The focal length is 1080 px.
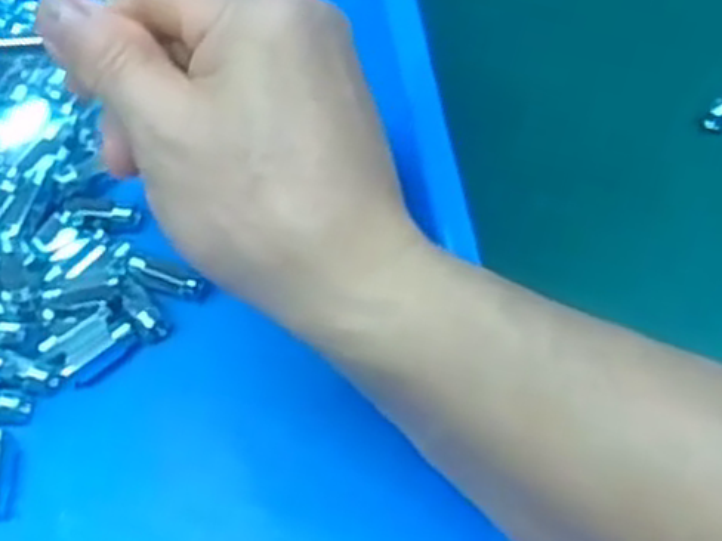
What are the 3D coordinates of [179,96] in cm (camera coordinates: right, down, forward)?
(-5.0, -4.9, 29.5)

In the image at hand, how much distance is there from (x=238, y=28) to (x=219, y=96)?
0.020 m

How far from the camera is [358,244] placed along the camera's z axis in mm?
284

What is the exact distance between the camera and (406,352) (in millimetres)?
278

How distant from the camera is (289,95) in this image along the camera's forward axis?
0.946 feet

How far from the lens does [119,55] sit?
0.306 m

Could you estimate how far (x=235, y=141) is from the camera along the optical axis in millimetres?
285

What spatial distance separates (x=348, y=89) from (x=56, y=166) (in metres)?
0.156

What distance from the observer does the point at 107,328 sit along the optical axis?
38.8 centimetres

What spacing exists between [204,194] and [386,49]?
13.6cm

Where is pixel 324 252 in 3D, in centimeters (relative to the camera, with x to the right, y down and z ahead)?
(-0.9, -0.6, 28.1)

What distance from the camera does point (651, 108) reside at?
434mm

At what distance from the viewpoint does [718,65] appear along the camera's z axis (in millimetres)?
433

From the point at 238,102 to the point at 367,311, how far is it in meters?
0.065

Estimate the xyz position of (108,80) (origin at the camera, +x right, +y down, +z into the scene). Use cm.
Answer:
(-7.2, -5.5, 30.6)

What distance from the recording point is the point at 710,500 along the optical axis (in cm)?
26.5

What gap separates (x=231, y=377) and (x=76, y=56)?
12.7cm
